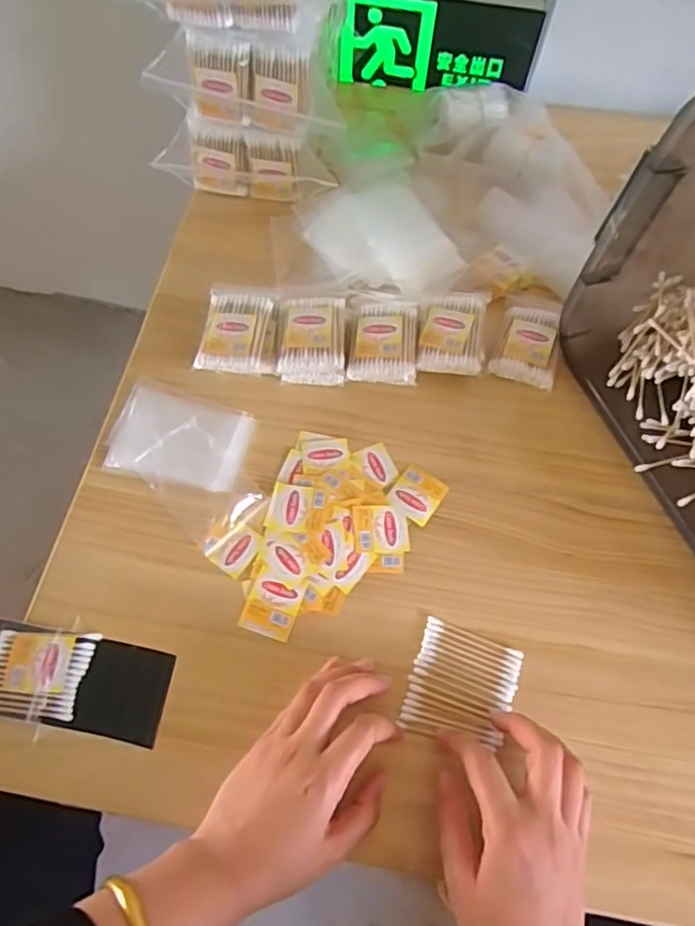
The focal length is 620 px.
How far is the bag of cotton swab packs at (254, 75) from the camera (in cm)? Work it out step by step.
Edge pixels: (142, 75), (339, 112)
Physical size ≈ 17.7 cm
Apparent size = √((339 − 142)² + (112 − 75)²) = 200 px
Depth = focal length × physical size ÷ apparent size = 620 × 17.7 ÷ 200 = 54.9 cm
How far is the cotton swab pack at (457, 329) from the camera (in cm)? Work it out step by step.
Edge pixels: (454, 292), (454, 374)
Physical size ≈ 7.3 cm
Apparent size = 374 − 292 = 82 px
Depth = focal length × physical size ÷ apparent size = 620 × 7.3 ÷ 82 = 55.2 cm
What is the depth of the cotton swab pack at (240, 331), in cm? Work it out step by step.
Edge pixels: (235, 288), (235, 374)
Physical size ≈ 7.5 cm
Apparent size = 374 − 288 = 86 px
Depth = focal length × physical size ÷ apparent size = 620 × 7.5 ÷ 86 = 54.1 cm
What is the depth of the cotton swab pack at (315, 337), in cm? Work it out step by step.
Edge pixels: (312, 298), (312, 385)
Physical size ≈ 7.6 cm
Apparent size = 385 − 298 = 87 px
Depth = focal length × physical size ÷ apparent size = 620 × 7.6 ÷ 87 = 54.2 cm
